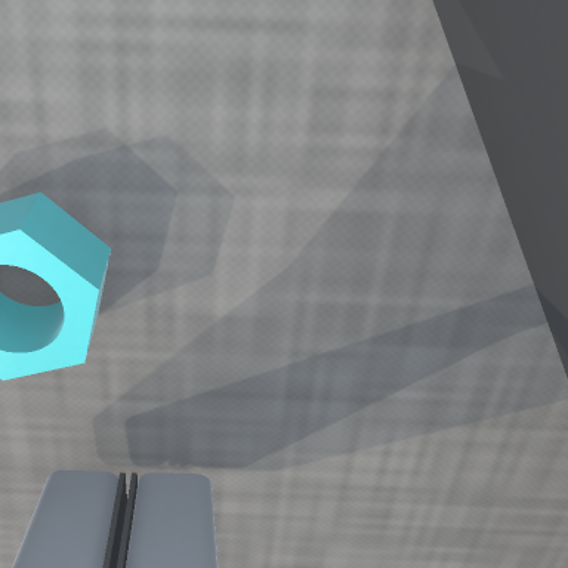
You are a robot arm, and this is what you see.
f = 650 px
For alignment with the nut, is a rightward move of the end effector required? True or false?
false
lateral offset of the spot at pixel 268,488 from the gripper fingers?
right 1.8 cm
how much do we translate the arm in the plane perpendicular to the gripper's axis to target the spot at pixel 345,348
right 2.6 cm and up 2.0 cm
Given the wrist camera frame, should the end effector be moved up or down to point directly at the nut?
up
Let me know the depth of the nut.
7.0 cm
